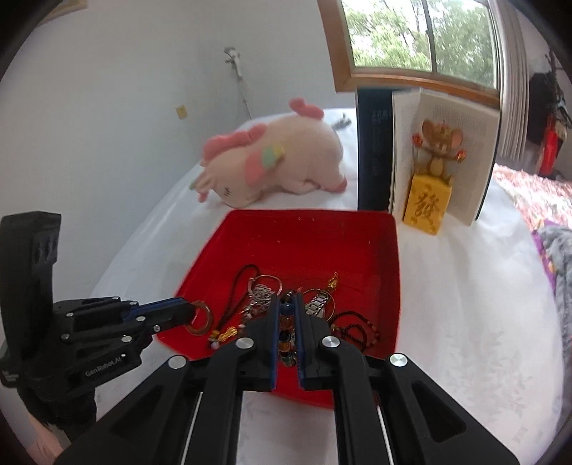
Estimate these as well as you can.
1. How far into the scene is the yellow block near 427,200, counting from the camera? I need it in centimeters. Tell me briefly.
It's roughly 27.7 cm from the lens.
2. the spot at pixel 187,343 or the red tray near 322,236 nearer to camera
Tell me briefly.
The spot at pixel 187,343, by the look of it.
3. Given the spot at pixel 132,148 and the spot at pixel 349,121, return the one farther from the camera. Tell me briefly.
The spot at pixel 132,148, I'd say.
4. For the log: distance between the spot at pixel 336,262 and the red tray near 322,236? I need it in centimeters. Tell me briefly.
Somewhere around 4.6 cm.
5. How much distance separates the camera from the spot at pixel 336,262? I need it in centimeters. Tell me briefly.
It's roughly 30.8 cm from the lens.
6. The spot at pixel 185,138 is how far from the yellow block near 427,200? I need it in centimeters. Tell me briefly.
My estimate is 152.8 cm.
7. How long would a straight line from the spot at pixel 359,122 to the spot at pixel 349,121 be? I need it in centimeters. Tell me briefly.
About 14.4 cm.
